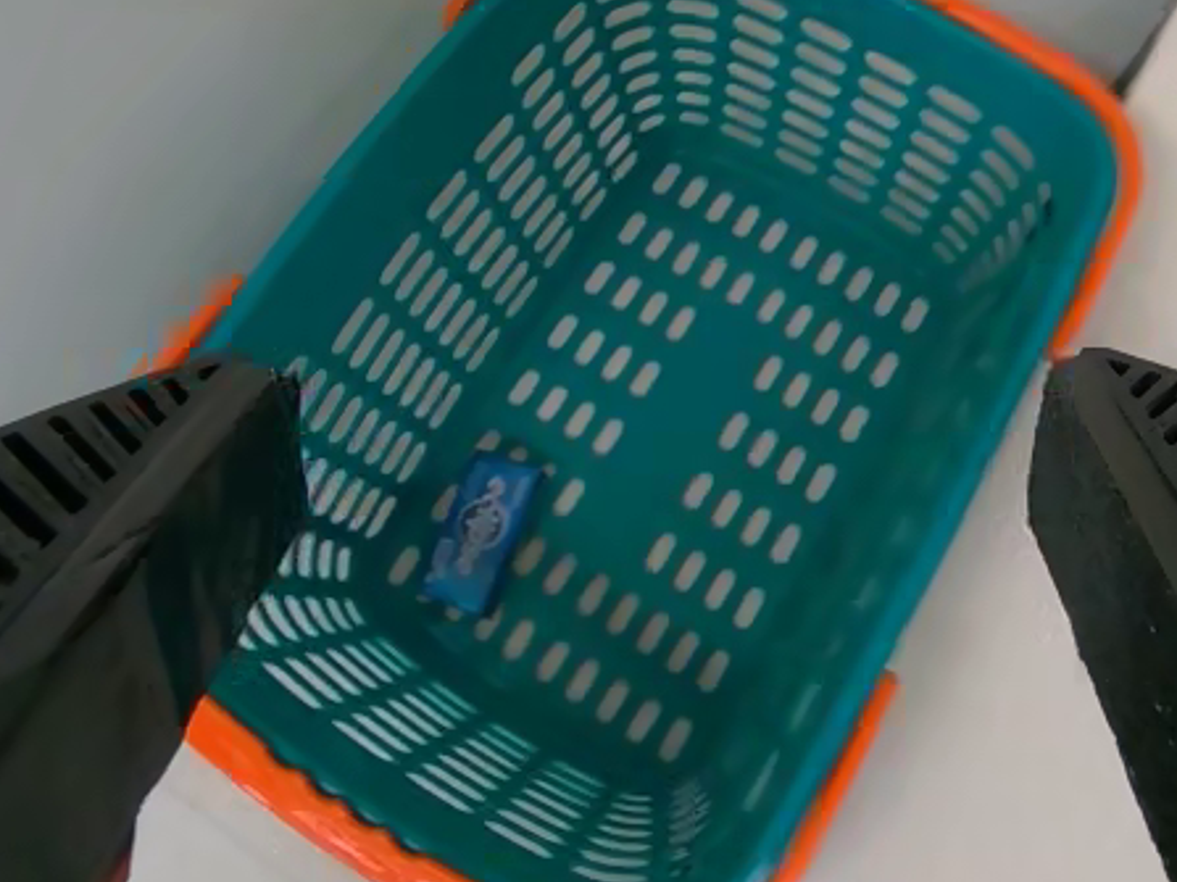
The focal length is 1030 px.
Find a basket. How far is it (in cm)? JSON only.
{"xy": [722, 227], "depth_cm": 59.9}
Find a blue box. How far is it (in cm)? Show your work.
Position in the image: (483, 530)
Opposite edges: (450, 606), (511, 461)
Size in the image = sqrt((511 - 450)**2 + (606 - 461)**2) = 157 px
Real size ~ 7.6 cm
Distance from the camera = focal length * real size / size in the image = 1030 * 7.6 / 157 = 49.9 cm
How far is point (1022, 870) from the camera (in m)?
0.365
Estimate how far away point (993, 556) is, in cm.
40.2
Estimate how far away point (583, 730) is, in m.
0.506
